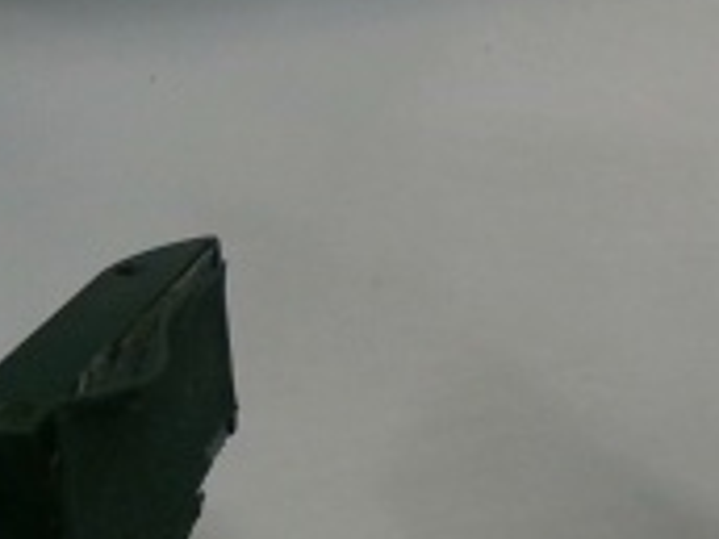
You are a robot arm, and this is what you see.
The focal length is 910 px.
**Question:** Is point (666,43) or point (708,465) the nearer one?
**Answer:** point (708,465)

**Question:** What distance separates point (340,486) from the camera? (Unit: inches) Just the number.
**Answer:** 5.2

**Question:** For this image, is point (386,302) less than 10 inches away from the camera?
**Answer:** yes

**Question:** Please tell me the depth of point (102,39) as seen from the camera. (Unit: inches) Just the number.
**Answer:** 7.2

